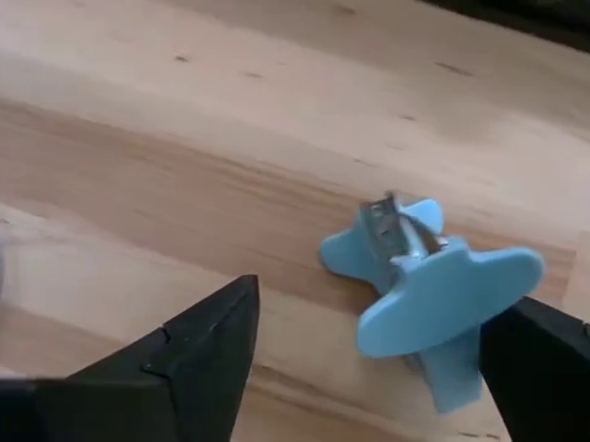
**Work out how far pixel <81, 188> is from the camera's viewpoint.**
0.122 m

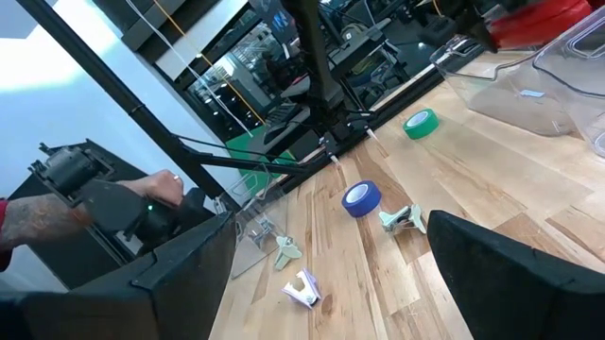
**Work out how far pixel <132, 272> is from the camera's viewpoint.**
0.064 m

